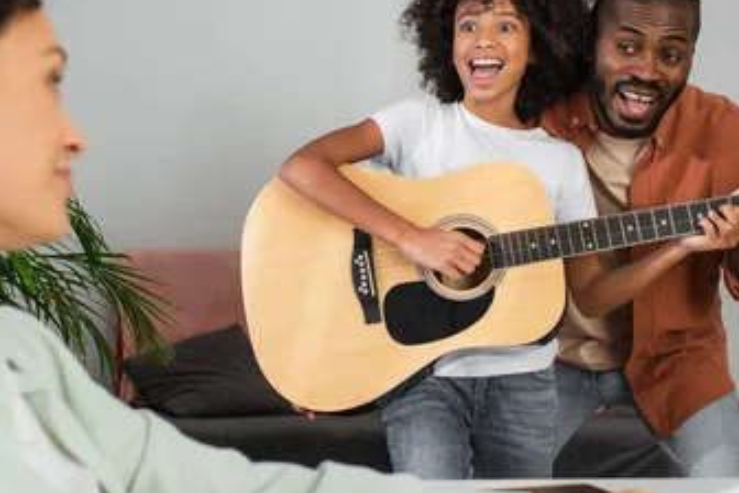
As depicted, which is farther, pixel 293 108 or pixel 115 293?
pixel 293 108

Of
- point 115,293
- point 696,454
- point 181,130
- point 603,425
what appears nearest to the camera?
point 696,454

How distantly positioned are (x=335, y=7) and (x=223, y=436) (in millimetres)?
1757

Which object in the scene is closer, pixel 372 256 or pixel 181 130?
pixel 372 256

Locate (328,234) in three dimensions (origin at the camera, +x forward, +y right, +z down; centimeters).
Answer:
(257, -8, -2)

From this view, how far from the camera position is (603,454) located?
3.40 m

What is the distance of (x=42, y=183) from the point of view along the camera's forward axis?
3.27 feet

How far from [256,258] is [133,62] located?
6.26ft

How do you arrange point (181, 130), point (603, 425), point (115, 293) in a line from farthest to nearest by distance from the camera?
point (181, 130), point (603, 425), point (115, 293)

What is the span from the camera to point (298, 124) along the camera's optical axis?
172 inches

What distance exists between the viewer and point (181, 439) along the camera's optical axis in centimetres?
123

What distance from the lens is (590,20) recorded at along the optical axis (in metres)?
2.49

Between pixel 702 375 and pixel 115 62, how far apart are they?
102 inches

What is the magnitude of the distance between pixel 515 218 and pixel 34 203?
4.97 feet

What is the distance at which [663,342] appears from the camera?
236cm

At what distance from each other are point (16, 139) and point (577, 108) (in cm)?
170

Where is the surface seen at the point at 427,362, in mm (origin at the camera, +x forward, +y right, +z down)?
(2321, 106, 210)

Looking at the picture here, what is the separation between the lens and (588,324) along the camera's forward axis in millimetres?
2494

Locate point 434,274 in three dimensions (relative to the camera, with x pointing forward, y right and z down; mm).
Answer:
(2462, 125, 53)

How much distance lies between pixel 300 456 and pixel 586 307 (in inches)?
44.2

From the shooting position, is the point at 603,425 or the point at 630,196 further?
the point at 603,425

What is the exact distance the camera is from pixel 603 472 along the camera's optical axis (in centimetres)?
340

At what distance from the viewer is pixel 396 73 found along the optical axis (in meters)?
4.37
